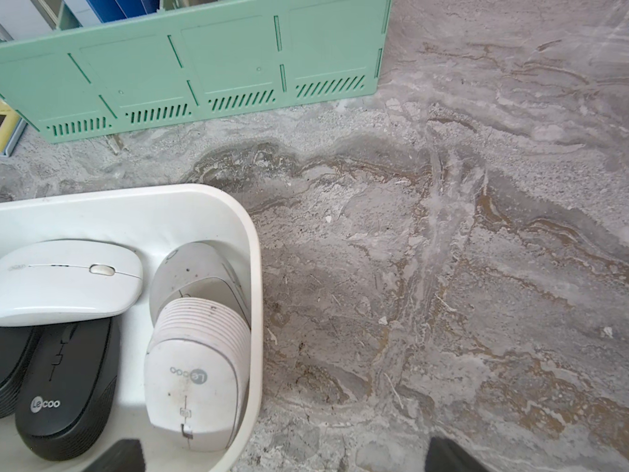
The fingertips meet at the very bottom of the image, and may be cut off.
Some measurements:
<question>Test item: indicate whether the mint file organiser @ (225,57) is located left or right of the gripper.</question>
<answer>Left, no doubt.</answer>
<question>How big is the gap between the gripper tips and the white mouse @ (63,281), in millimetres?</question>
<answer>It's 205 millimetres.</answer>
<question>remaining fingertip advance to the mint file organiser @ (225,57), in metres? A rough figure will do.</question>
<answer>Around 0.23 metres forward.</answer>
